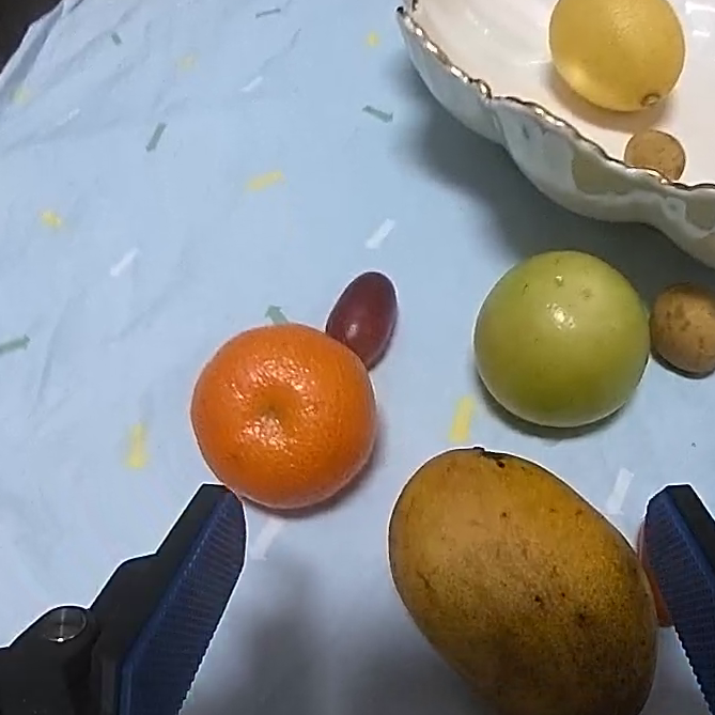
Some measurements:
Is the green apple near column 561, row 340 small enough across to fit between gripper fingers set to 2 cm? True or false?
False.
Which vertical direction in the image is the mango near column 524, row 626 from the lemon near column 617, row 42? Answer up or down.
down
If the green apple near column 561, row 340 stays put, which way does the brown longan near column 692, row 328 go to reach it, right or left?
left
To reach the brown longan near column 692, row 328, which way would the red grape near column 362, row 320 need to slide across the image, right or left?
right
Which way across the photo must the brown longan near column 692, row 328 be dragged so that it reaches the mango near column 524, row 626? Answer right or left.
left
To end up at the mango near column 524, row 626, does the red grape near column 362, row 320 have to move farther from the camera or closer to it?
closer
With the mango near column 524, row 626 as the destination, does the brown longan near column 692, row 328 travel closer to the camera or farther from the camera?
closer
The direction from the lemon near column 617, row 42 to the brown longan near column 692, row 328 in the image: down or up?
down
